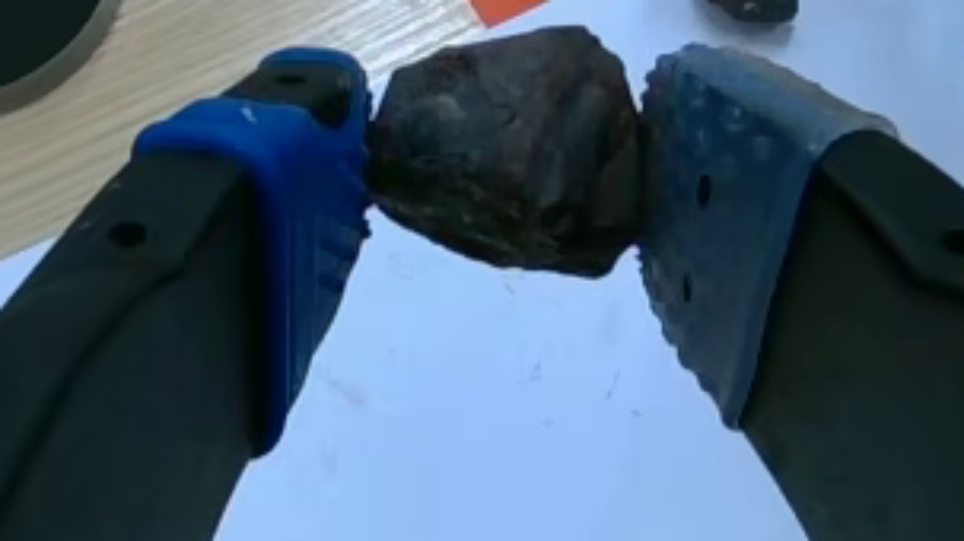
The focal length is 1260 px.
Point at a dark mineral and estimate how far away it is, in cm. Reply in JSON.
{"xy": [504, 147], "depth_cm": 13.4}
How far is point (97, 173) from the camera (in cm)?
32.8
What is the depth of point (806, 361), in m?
0.11
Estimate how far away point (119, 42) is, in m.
0.34
